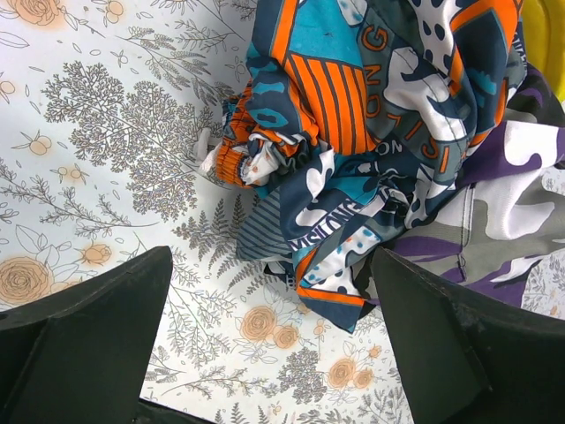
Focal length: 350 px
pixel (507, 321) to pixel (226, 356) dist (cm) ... 32.6
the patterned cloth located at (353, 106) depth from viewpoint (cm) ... 25.8
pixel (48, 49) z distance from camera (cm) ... 24.8
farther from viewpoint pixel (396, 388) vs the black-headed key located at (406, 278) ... no black-headed key in this image
